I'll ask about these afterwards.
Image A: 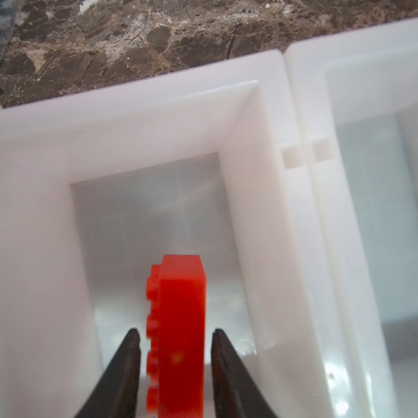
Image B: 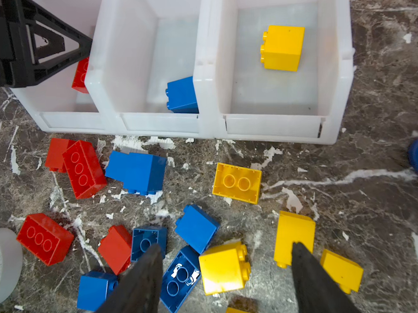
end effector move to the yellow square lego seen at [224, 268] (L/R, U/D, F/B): 0.0 centimeters right, then 10.7 centimeters down, then 6.3 centimeters forward
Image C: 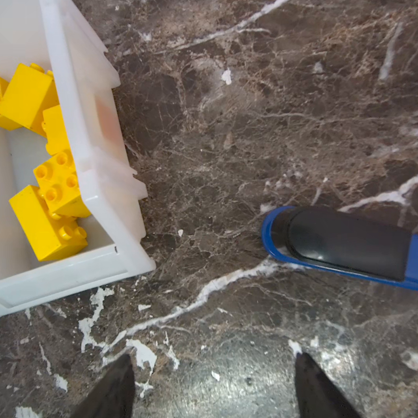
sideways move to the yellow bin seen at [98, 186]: 5.5 centimeters left
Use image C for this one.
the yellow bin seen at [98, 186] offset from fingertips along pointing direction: 6.3 centimeters
